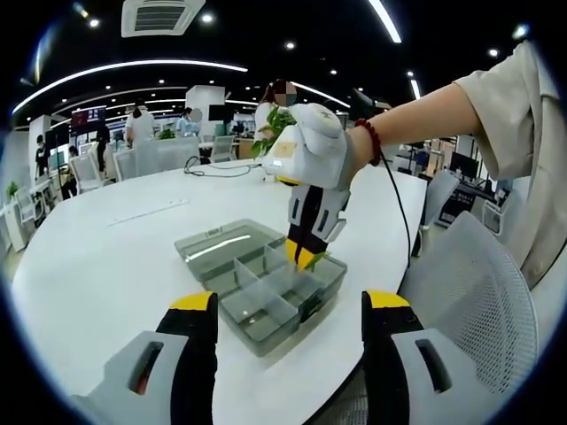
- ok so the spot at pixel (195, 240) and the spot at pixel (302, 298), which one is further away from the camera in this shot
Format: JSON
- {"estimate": "spot at pixel (195, 240)"}
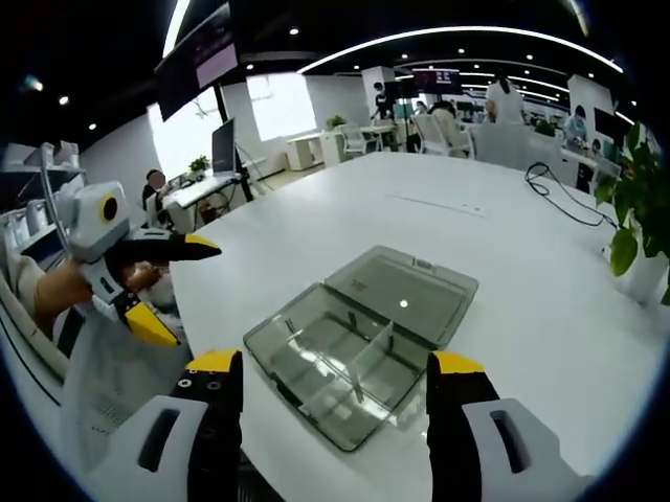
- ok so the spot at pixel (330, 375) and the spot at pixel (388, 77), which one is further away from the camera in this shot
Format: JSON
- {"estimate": "spot at pixel (388, 77)"}
